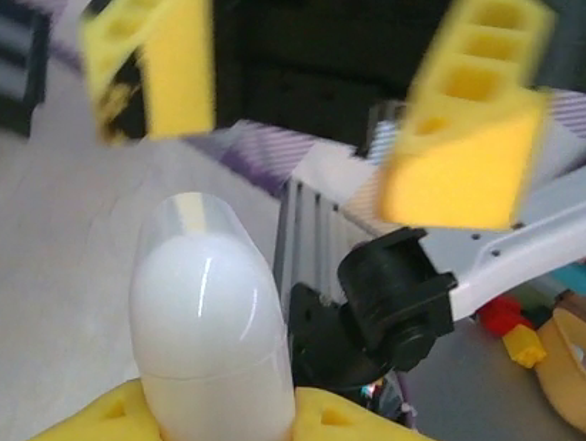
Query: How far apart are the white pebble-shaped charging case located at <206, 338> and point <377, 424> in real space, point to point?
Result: 1.0 in
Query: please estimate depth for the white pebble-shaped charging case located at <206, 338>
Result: 2.7 in
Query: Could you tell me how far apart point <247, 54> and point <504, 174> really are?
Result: 4.3 in
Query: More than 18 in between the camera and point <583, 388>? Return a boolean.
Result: True
